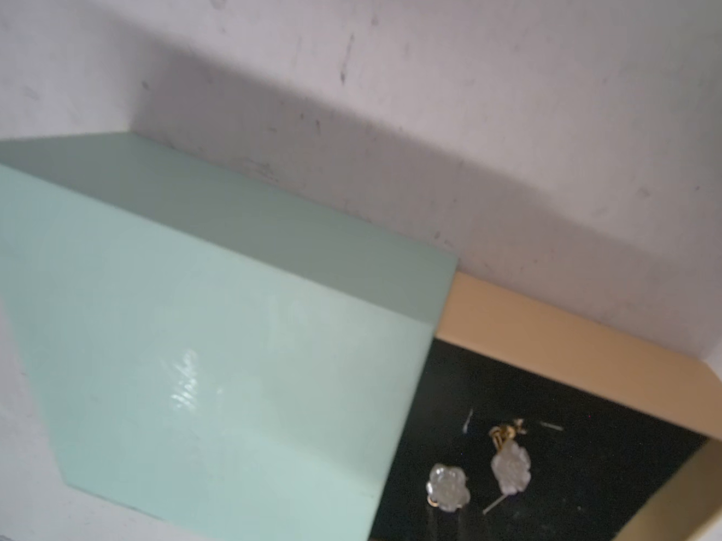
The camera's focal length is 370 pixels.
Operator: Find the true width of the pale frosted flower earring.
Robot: 0.5 inches
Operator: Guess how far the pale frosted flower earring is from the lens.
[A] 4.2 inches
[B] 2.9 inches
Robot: [A]
